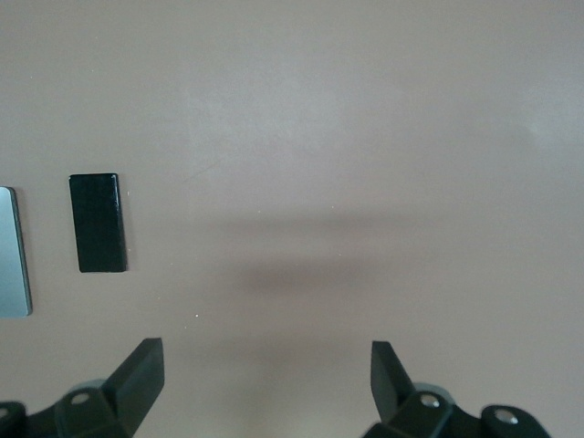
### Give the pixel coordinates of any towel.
I don't see the towel anywhere in the frame.

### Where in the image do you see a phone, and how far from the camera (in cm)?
(x=99, y=224), 55.5cm

